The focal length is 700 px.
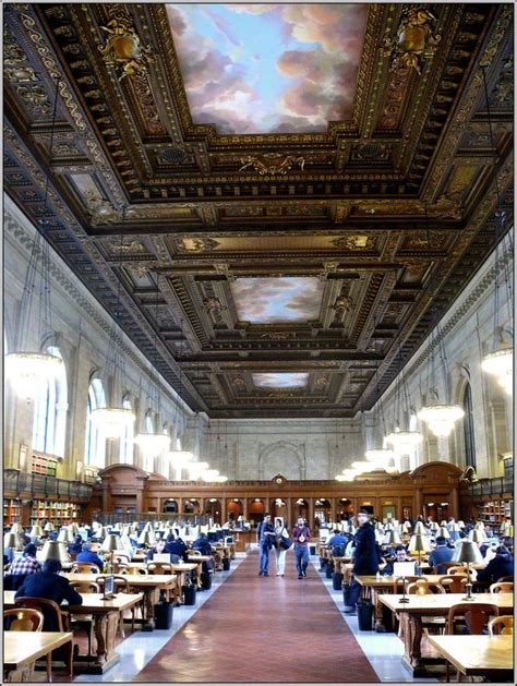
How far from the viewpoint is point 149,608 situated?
9.84 metres

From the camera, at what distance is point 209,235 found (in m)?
14.2

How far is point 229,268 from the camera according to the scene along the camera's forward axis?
16750mm

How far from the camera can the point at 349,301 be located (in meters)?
19.9

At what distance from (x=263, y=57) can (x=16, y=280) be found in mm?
7484

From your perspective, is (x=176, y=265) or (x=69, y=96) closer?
(x=69, y=96)

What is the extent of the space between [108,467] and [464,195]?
49.2 ft

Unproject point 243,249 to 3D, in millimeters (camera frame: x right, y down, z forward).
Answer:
(-332, -2114, 15773)

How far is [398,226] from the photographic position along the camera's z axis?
1398 centimetres

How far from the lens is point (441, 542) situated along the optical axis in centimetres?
1212

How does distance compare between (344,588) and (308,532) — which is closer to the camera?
(344,588)

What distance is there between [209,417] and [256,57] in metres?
34.3

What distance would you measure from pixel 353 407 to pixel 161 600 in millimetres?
28923

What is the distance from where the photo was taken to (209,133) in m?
11.3

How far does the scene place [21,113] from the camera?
1036 centimetres

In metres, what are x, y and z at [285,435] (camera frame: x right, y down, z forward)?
(1.66, 5.75, 43.41)

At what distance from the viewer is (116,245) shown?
15594 millimetres

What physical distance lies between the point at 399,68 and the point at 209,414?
33.9 m

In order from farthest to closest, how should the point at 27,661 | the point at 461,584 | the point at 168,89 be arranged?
the point at 168,89
the point at 461,584
the point at 27,661

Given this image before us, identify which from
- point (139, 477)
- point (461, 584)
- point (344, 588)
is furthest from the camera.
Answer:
point (139, 477)

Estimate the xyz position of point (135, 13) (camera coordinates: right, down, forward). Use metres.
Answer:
(-1.50, -4.02, 8.55)

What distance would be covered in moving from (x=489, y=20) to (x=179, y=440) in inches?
1242

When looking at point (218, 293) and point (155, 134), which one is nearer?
point (155, 134)
